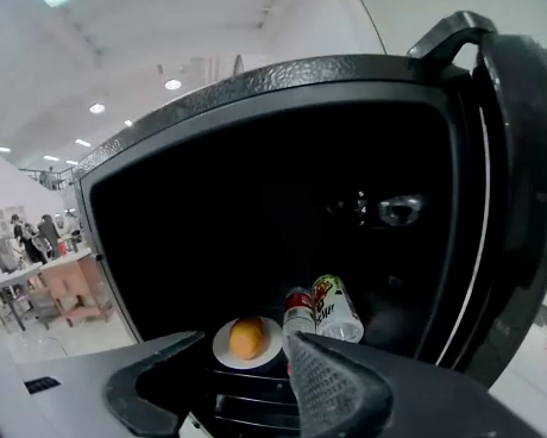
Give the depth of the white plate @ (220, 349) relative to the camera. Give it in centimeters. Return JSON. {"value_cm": 31.9}
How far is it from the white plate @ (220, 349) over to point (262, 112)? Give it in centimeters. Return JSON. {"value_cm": 42.1}
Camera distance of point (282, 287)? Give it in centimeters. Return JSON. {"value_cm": 48.4}
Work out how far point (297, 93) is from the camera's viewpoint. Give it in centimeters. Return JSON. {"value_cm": 10.6}
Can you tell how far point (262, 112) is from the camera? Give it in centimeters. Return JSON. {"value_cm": 11.3}
